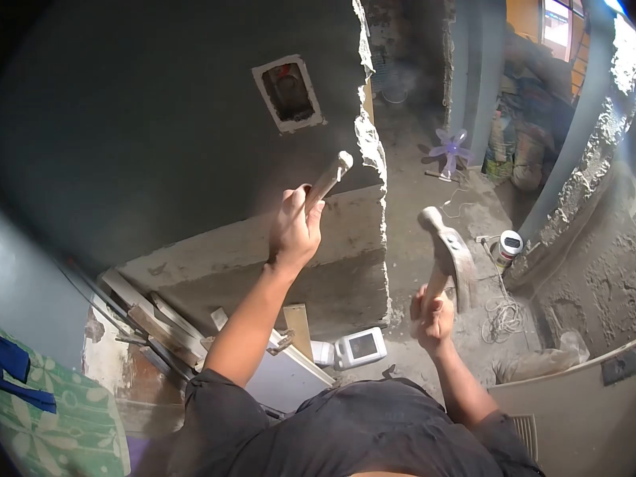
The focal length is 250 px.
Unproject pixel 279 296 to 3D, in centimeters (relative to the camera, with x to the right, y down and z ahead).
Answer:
(-6.3, 9.3, 38.2)

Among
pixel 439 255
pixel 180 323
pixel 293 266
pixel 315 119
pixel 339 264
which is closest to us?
pixel 439 255

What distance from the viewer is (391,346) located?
1.40 metres

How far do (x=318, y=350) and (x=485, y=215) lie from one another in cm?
164.0

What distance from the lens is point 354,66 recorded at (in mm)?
256

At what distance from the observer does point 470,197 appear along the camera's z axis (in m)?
1.81

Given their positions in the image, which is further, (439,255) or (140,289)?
(140,289)

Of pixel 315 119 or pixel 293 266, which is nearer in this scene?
pixel 315 119

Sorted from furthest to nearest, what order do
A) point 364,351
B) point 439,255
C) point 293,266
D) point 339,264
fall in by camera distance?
point 364,351
point 339,264
point 293,266
point 439,255

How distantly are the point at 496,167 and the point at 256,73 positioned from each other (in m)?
2.43

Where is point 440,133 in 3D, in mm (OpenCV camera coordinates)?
(1031, -921, 1763)

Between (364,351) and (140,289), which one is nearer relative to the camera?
(140,289)

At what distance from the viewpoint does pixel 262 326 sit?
1.227ft

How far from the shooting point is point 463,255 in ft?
0.76

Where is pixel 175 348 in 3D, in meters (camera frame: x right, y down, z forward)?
(-0.633, 0.466, 0.855)

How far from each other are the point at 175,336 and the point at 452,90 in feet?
7.89

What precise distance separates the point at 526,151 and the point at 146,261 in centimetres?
268.8

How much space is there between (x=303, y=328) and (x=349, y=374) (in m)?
0.67

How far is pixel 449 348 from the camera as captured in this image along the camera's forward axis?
0.34 metres

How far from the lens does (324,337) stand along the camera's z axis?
1473mm

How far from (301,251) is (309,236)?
0.03 meters

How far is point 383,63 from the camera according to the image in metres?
2.59

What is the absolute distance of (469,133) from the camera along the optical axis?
1.64 metres
